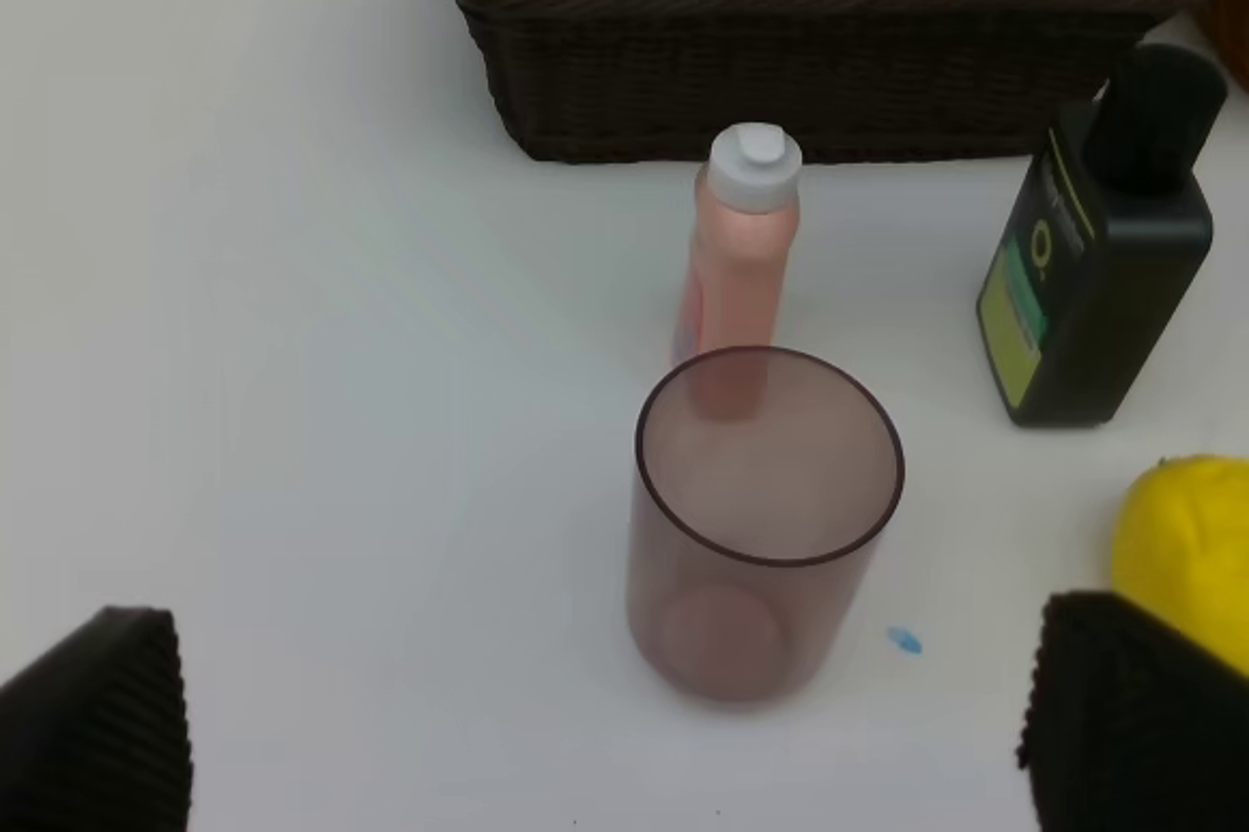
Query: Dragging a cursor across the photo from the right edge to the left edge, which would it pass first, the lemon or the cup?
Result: The lemon.
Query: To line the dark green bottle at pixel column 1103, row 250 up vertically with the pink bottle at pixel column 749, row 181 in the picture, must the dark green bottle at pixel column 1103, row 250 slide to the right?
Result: No.
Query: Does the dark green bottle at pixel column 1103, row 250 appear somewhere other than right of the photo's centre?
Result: No.
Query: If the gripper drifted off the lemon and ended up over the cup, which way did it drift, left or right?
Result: Left.
